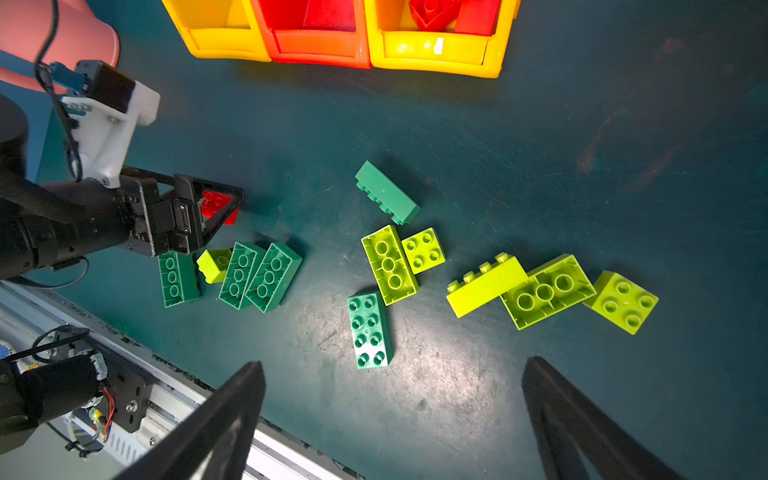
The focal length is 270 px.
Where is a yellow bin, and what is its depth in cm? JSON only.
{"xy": [403, 47], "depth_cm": 24.1}
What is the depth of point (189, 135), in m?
0.36
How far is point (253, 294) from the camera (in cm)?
29.8
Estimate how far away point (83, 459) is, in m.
0.38
